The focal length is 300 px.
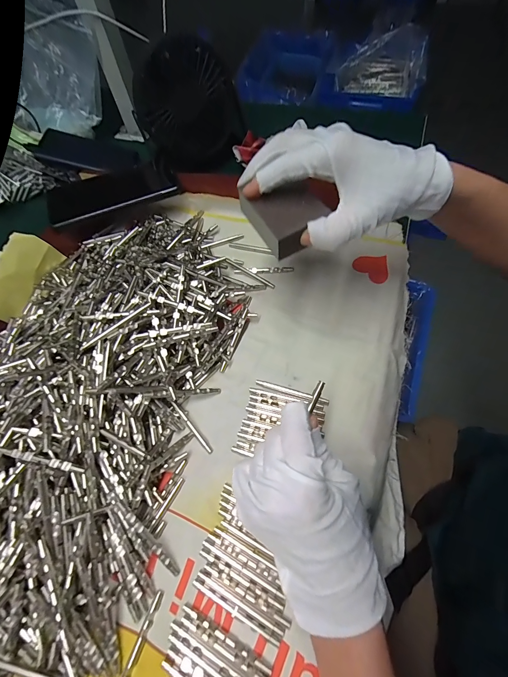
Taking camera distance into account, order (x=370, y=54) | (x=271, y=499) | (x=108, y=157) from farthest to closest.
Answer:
(x=370, y=54), (x=108, y=157), (x=271, y=499)

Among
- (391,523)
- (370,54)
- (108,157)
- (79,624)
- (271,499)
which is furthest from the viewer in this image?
(370,54)

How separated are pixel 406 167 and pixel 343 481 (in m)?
0.215

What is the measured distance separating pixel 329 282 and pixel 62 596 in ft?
1.130

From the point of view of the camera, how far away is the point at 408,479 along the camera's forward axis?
384mm

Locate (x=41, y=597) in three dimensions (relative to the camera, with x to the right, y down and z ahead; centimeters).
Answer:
(-14.6, 17.7, 20.7)

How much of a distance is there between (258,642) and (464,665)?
14.7 cm

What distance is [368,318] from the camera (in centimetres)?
31.3

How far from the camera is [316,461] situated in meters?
0.176

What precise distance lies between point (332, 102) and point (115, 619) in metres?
1.309

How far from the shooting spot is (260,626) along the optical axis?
0.206 m

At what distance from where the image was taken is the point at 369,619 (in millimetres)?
170

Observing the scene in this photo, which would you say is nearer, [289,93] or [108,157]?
[108,157]

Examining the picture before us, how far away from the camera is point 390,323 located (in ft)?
1.017

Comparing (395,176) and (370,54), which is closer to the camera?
(395,176)

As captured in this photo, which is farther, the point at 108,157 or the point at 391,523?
the point at 108,157

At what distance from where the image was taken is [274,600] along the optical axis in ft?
0.695

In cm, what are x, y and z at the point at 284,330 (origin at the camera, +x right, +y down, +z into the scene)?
(3.2, -0.9, 31.3)

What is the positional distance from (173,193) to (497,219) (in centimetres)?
33.4

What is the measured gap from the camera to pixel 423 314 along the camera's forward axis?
0.827 metres

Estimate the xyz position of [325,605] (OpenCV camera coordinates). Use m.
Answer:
(0.042, 0.155, 0.175)

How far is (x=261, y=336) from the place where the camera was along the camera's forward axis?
0.313 m

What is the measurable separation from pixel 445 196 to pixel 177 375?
257mm
